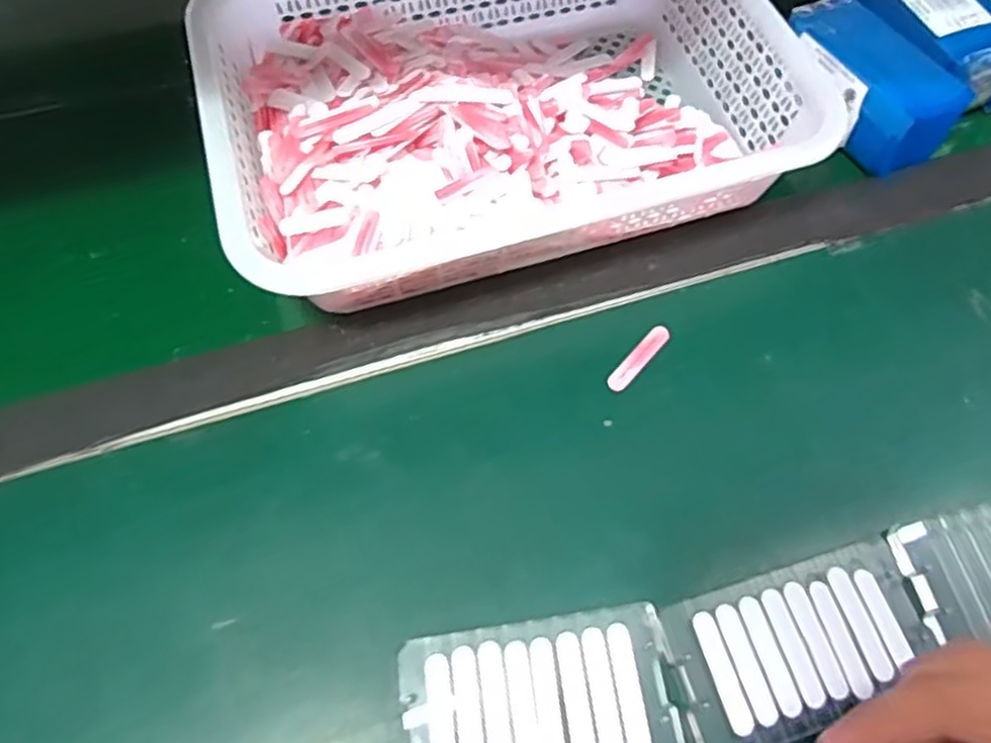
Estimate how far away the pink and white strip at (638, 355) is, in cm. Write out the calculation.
Edges: (667, 327), (610, 391)
Physical span ≈ 4.9 cm
Apparent span = √((667 − 610)² + (391 − 327)²) = 86 px
Focal length ≈ 740 px
Distance from the camera = focal length × physical span / apparent span = 740 × 4.9 / 86 = 42.2 cm
